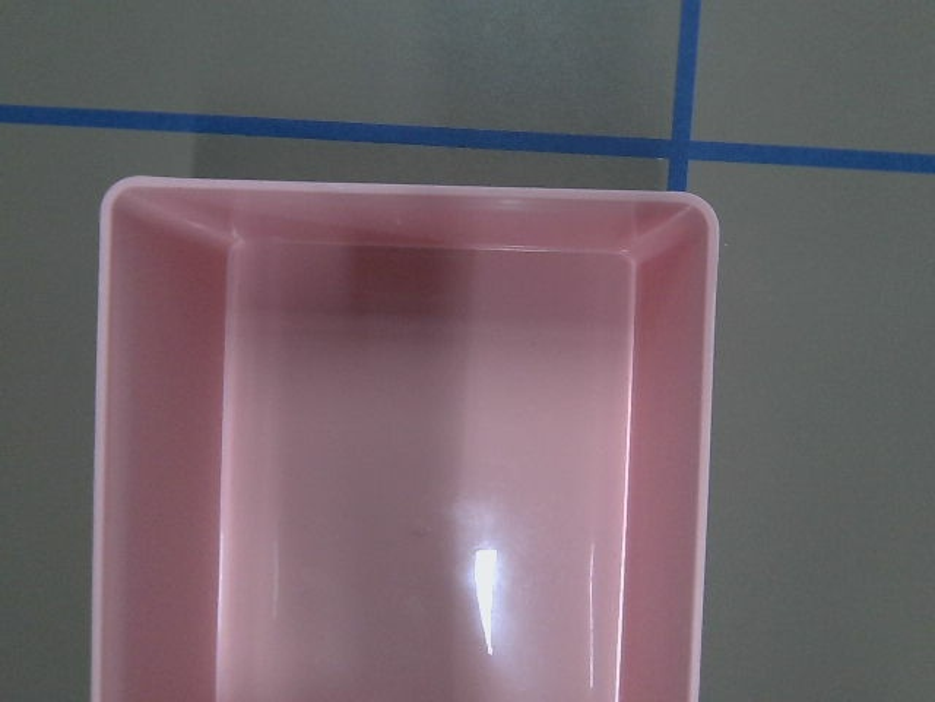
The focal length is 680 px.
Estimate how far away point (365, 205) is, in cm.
28.9
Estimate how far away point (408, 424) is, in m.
0.369
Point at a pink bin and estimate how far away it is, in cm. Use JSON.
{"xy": [403, 416], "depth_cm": 36.9}
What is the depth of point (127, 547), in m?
0.294
